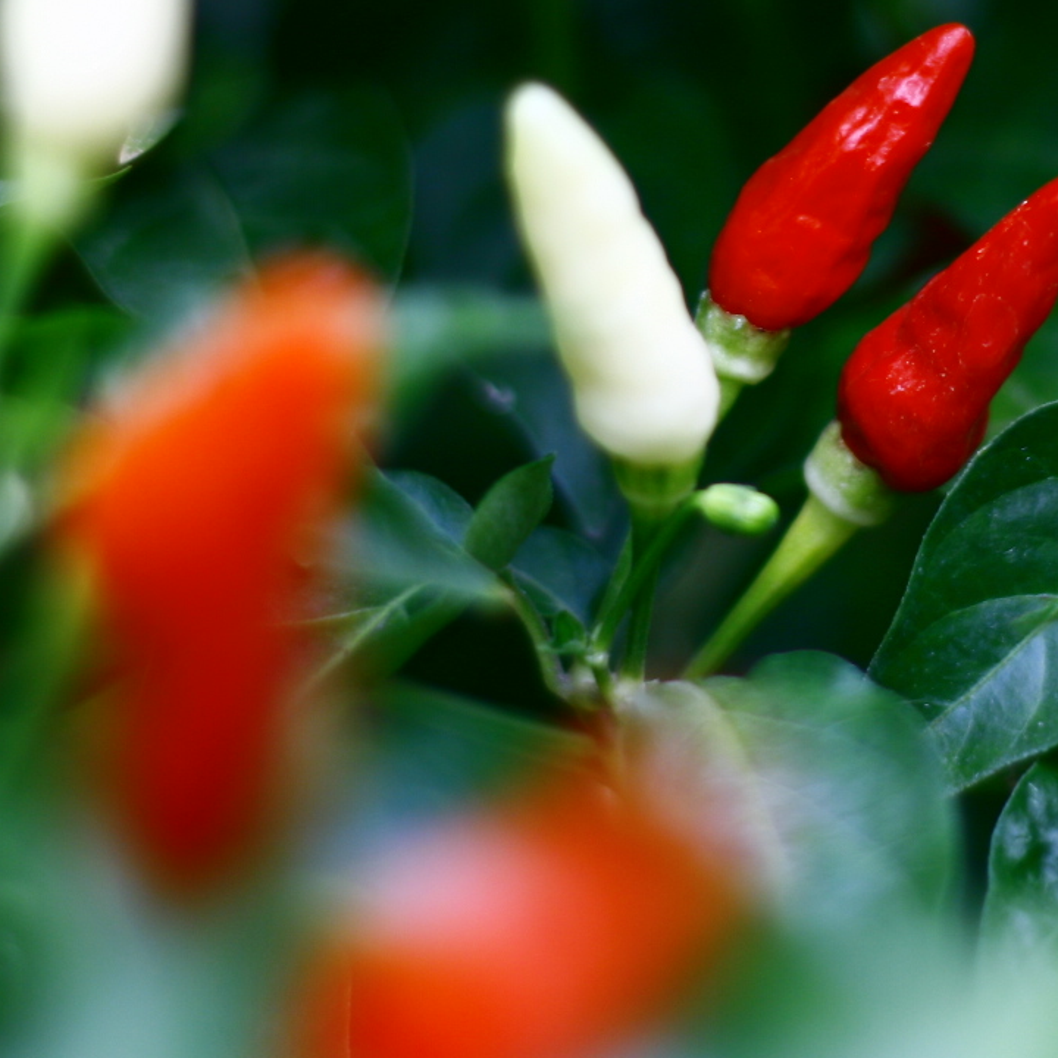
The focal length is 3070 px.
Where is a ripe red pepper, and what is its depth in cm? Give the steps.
Location: (216, 556)
Edge pixels: (155, 886), (274, 265)
Apparent span = √((274 − 155)² + (886 − 265)²) = 632 px
True span ≈ 3.0 cm
Depth = focal length × true span ÷ apparent span = 3070 × 3.0 ÷ 632 = 14.6 cm
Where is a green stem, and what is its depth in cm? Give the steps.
Location: (778, 581)
Edge pixels: (689, 678), (835, 513)
Apparent span = √((835 − 689)² + (678 − 513)²) = 220 px
True span ≈ 1.5 cm
Depth = focal length × true span ÷ apparent span = 3070 × 1.5 ÷ 220 = 20.9 cm
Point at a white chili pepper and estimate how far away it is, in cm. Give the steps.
Location: (607, 291)
Edge pixels: (526, 83), (686, 487)
Apparent span = √((686 − 526)² + (487 − 83)²) = 435 px
True span ≈ 2.6 cm
Depth = focal length × true span ÷ apparent span = 3070 × 2.6 ÷ 435 = 18.3 cm
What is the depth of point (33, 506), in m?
0.176
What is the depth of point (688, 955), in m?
0.142
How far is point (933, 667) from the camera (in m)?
0.205
